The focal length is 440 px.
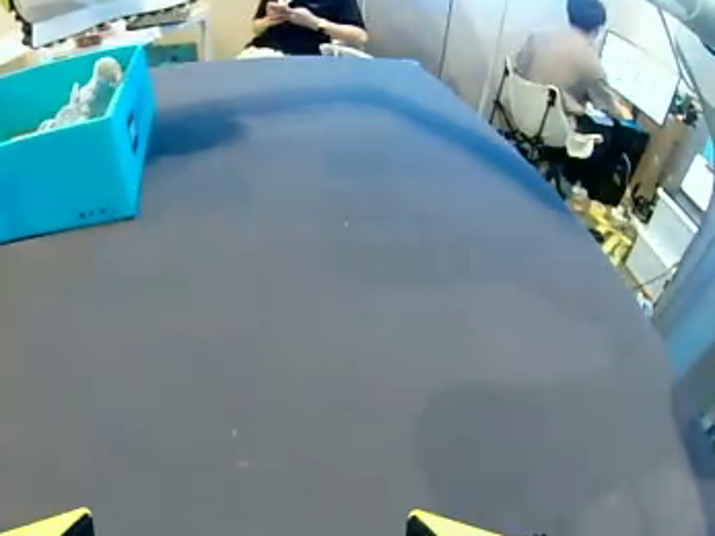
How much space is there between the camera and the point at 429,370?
382 mm

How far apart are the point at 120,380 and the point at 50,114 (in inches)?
24.63

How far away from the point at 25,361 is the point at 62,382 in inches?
2.08

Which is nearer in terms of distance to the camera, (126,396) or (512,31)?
(126,396)

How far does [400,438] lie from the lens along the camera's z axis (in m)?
0.328

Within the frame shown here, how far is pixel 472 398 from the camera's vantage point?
1.203 ft

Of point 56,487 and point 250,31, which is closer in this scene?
point 56,487

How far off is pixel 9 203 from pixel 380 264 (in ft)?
1.435

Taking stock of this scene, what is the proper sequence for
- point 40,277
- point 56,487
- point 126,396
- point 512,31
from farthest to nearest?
point 512,31 > point 40,277 > point 126,396 > point 56,487

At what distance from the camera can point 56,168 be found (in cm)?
39.0

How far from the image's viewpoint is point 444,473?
0.312 meters

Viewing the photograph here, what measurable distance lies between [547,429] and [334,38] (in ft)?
5.987

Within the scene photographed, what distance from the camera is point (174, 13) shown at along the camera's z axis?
1700 mm

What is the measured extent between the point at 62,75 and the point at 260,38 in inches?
54.55

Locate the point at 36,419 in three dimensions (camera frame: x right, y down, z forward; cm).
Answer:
(-26.5, 11.9, 27.4)

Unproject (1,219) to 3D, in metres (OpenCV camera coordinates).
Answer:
(-0.419, -0.082, 0.399)

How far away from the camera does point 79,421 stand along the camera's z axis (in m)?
0.283

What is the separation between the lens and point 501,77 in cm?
217.7

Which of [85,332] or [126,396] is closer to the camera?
[126,396]

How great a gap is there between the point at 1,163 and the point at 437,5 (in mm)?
2244

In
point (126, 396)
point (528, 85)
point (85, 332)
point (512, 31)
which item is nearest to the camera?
point (126, 396)

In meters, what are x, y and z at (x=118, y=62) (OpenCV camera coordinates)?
(-0.383, -0.383, 0.624)

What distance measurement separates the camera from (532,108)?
1943 millimetres
